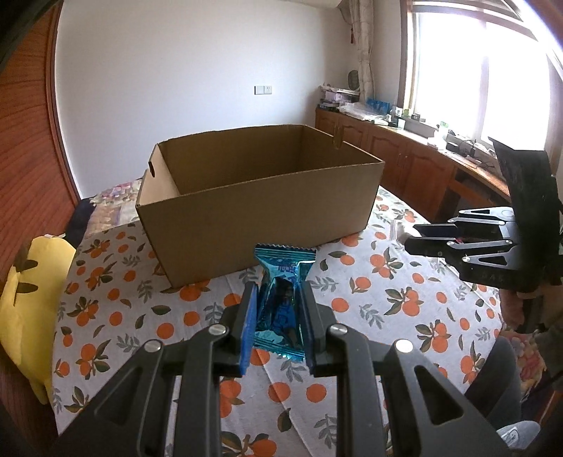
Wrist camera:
- lens-to-pixel [207, 256] distance (centimetres): 22.9
- pixel [216, 209] distance to camera (centimetres): 19.6
- depth gap pixel [433, 96] vs pixel [233, 172] (centimetres): 82.0
- range pixel [207, 256] to pixel [343, 79] (centimetres): 251.1
- camera range to pixel [343, 79] (centimetres): 187.0
- pixel [447, 251] depth from viewpoint (centimetres): 14.4
